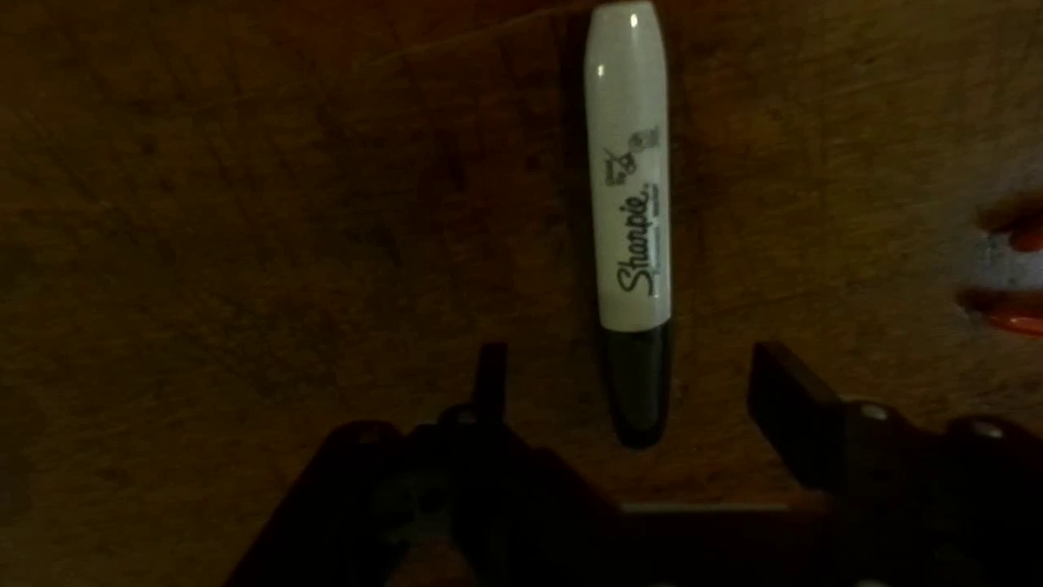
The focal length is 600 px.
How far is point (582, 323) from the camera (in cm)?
19.3
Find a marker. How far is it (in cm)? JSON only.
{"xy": [624, 70], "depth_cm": 14.1}
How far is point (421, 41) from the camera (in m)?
0.147
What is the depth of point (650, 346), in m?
0.175
